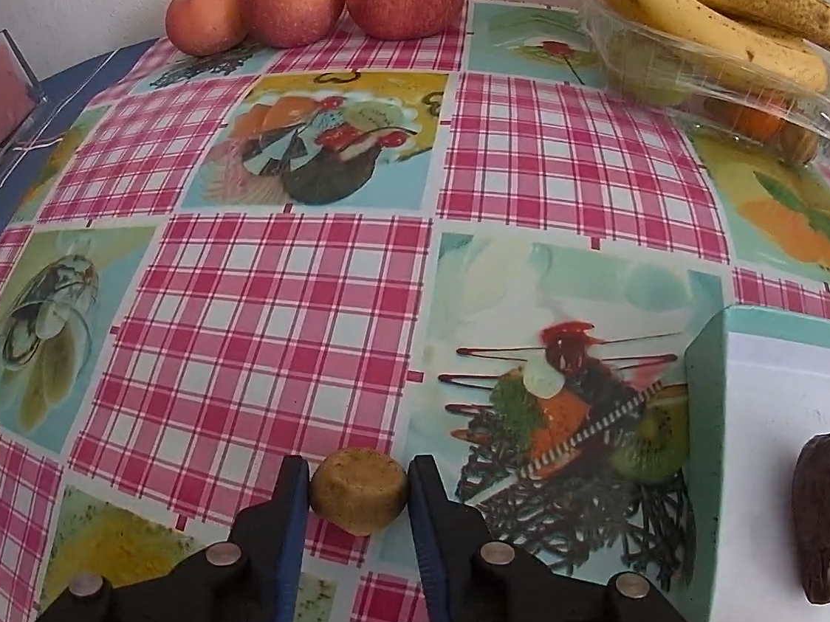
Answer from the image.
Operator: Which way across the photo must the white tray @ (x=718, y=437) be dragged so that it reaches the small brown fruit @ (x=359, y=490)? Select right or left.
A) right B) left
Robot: B
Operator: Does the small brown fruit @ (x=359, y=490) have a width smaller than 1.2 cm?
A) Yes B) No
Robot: B
